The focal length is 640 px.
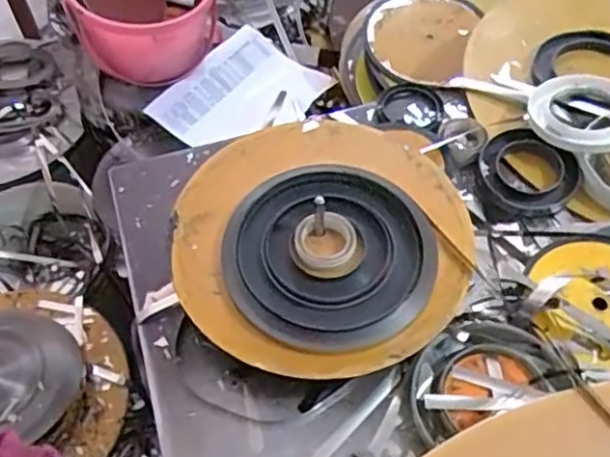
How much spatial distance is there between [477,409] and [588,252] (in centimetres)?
20.7

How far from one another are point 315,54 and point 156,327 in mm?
740

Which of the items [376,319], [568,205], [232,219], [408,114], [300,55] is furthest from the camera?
[300,55]

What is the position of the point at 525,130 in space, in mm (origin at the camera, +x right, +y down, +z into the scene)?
(255, -113, 745)

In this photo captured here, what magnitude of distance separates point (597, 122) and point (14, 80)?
3.419 ft

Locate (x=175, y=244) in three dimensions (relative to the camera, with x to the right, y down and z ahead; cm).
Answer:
(-12.9, 1.6, 63.3)

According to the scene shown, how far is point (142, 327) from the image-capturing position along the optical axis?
637 millimetres

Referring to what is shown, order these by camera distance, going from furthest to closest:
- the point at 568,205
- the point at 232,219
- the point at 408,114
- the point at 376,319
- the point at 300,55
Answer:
1. the point at 300,55
2. the point at 408,114
3. the point at 568,205
4. the point at 232,219
5. the point at 376,319

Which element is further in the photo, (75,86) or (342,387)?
(75,86)

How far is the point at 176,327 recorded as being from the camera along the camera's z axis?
632 mm

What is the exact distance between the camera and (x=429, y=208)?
65.1cm

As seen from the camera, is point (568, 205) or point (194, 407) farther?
point (568, 205)

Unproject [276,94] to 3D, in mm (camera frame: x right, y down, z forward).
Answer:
(-49, -229, 1089)

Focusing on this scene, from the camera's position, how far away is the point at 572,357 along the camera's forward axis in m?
0.60

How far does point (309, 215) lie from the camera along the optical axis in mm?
630

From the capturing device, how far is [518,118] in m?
0.77

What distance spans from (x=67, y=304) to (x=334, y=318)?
0.56 metres

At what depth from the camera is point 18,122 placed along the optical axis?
117.6 cm

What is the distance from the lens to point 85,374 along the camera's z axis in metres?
0.91

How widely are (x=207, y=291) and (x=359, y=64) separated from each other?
0.55 metres

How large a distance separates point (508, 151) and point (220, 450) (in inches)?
17.88

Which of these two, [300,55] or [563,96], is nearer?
[563,96]

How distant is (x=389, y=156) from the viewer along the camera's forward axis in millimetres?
693
